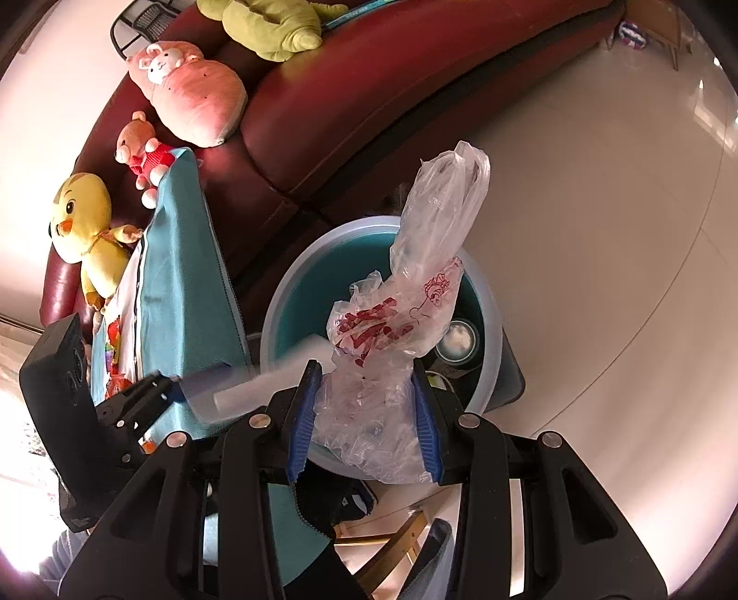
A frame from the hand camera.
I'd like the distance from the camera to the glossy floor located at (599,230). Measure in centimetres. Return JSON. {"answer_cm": 48}
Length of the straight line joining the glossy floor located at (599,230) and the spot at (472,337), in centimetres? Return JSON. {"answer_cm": 51}
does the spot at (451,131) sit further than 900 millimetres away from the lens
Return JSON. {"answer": false}
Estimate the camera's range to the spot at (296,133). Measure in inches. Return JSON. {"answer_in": 18}
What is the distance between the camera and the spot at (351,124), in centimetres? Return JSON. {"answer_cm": 45}
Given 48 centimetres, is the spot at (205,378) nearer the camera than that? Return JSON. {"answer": true}
